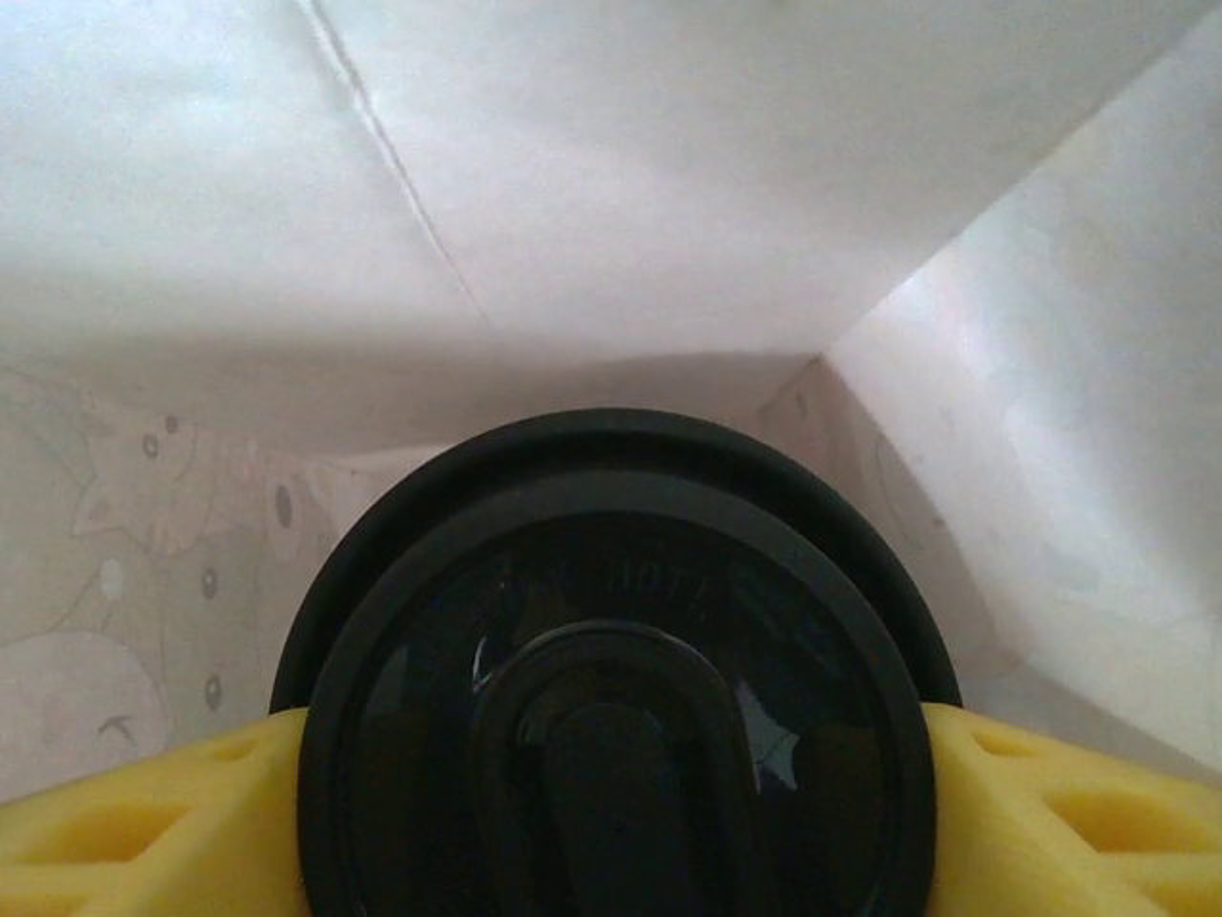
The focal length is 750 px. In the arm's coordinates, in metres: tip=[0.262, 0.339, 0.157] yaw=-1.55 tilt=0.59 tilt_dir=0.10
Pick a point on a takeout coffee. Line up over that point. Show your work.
Takeout coffee: at (611, 650)
Spot straight below the gripper: (616, 750)
Gap right in the picture ≈ 0.000 m
Gap up in the picture ≈ 0.014 m
Picture right, in the arm's axes = (cos(yaw), sin(yaw)) = (cos(-1.55), sin(-1.55)) = (0.021, -1.000)
Picture up, in the arm's axes = (-sin(yaw), cos(yaw)) = (1.000, 0.021)
Move = gap right * picture right + gap up * picture up = 0.000 * (0.021, -1.000) + 0.014 * (1.000, 0.021) = (0.014, 0.000) m
New position = tip + move = (0.262, 0.339) + (0.014, 0.000) = (0.276, 0.339) m
Length of the move = sqrt(0.014^2 + 0.000^2) = 0.014 m
Lined up already (within 0.02 m)? 0.014 < 0.02, so yes
